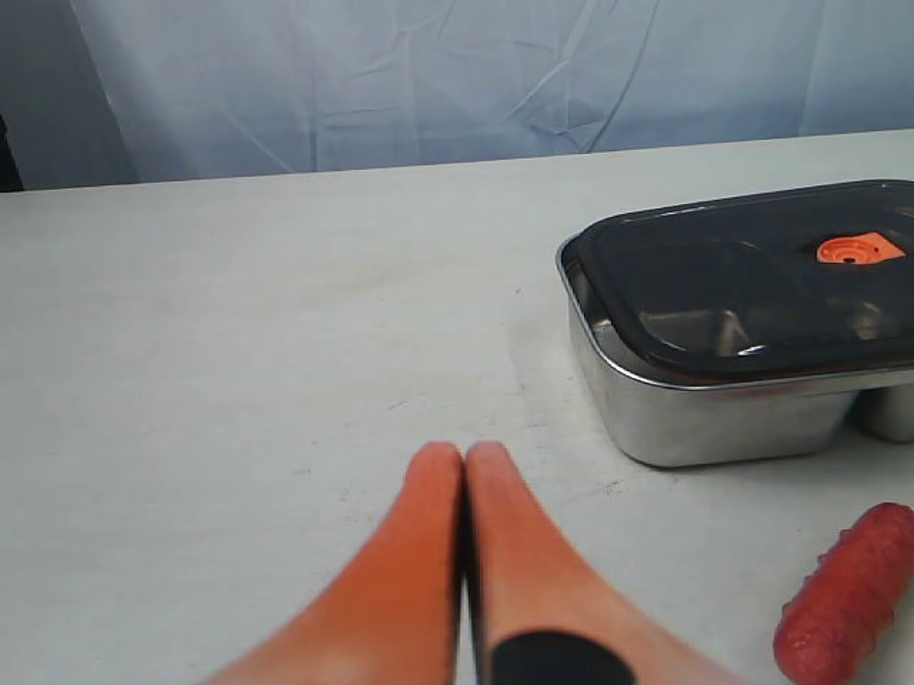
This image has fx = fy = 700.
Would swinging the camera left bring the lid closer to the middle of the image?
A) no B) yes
A
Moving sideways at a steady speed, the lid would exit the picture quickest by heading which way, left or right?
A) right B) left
A
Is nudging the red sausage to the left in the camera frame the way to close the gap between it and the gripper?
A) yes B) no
A
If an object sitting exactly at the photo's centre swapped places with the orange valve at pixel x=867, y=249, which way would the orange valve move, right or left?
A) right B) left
B
